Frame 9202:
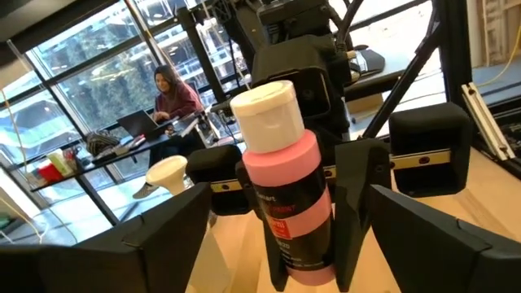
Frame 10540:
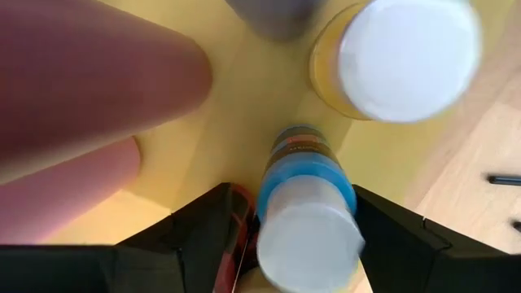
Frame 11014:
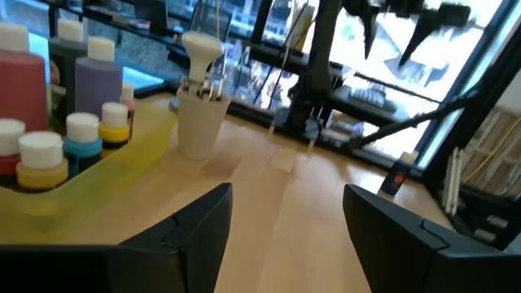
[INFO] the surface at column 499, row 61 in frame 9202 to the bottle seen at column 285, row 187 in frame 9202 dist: 3633 mm
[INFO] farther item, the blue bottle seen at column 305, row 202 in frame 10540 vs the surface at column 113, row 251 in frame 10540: the blue bottle seen at column 305, row 202 in frame 10540
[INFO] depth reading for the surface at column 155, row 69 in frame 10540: 93 mm
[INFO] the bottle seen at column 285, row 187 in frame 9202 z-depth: 113 mm
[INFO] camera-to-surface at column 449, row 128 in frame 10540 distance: 149 mm
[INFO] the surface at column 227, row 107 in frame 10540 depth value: 159 mm
